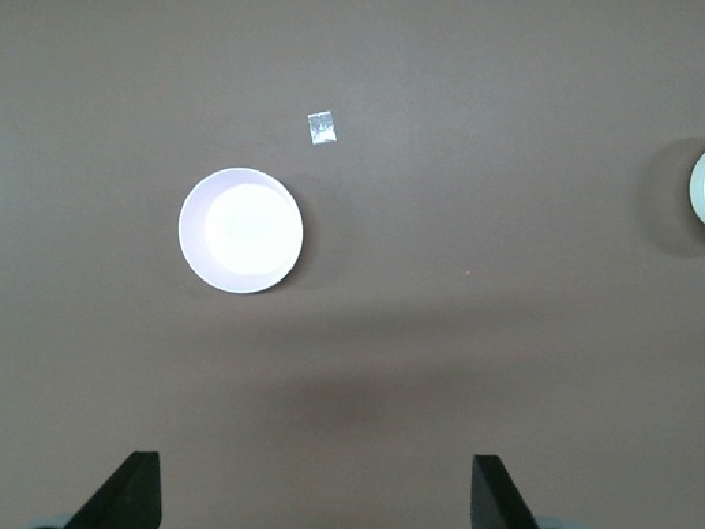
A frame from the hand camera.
How far is the white bowl near (240, 221) laterally from where the fingertips are?
=> 103mm left
What vertical jog, in the gripper's frame, puts the fingertips in line with the white bowl near (240, 221)?
=> 73mm up
Let me know the depth of the white bowl near (240, 221).
=> 536mm
